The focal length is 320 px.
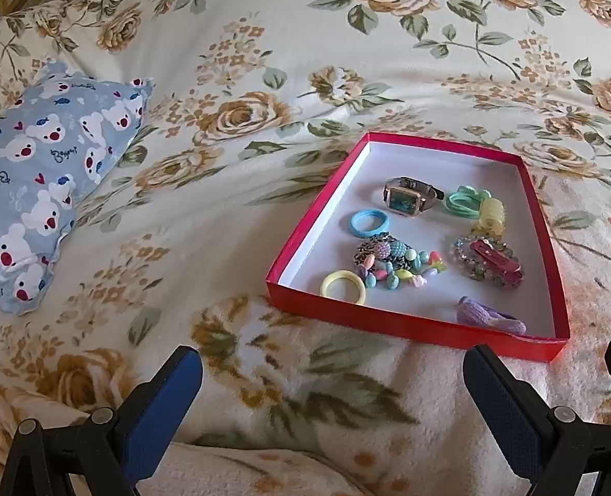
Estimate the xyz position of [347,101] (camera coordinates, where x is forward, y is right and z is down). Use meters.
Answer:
(0.552, 0.073, -0.276)

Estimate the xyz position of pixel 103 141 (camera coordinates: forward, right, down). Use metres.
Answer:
(0.513, -0.402, -0.209)

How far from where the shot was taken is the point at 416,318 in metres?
0.186

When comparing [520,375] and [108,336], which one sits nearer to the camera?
[520,375]

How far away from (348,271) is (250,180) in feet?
0.729

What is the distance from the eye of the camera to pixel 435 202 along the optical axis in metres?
0.315

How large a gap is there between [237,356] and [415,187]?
25.9 centimetres

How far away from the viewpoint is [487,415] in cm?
8.3

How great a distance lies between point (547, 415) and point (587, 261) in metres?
0.262

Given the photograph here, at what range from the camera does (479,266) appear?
0.237 metres

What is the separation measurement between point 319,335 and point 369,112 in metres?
0.453

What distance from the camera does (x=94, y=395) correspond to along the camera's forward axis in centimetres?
22.1

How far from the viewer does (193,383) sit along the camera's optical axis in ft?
0.330

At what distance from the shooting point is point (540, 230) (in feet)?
0.784

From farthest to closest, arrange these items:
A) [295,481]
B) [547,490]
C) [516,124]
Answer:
[516,124]
[295,481]
[547,490]

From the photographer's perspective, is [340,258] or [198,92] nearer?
[340,258]

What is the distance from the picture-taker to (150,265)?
335 mm

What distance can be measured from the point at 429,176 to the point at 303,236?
0.193 m

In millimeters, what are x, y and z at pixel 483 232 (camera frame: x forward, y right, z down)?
(263, 163, -15)

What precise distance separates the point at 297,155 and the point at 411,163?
6.58 inches

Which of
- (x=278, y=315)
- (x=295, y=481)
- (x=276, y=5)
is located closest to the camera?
(x=295, y=481)

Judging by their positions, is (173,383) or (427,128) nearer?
(173,383)

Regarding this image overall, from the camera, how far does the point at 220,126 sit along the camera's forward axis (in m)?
0.565
